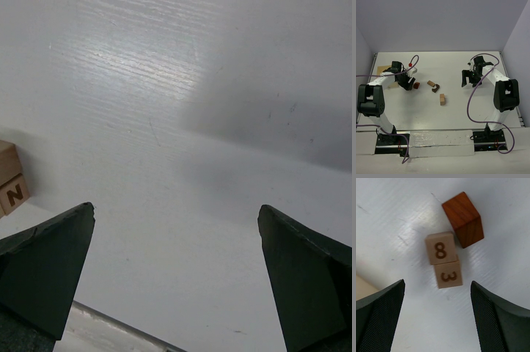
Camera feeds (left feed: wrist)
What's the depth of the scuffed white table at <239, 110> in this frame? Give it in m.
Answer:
0.170
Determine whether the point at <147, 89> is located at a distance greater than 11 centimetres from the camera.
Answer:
yes
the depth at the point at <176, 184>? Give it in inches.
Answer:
8.6
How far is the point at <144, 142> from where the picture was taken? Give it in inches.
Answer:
8.2
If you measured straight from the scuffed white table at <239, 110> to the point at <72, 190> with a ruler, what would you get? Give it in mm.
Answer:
172
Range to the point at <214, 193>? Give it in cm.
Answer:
21.0
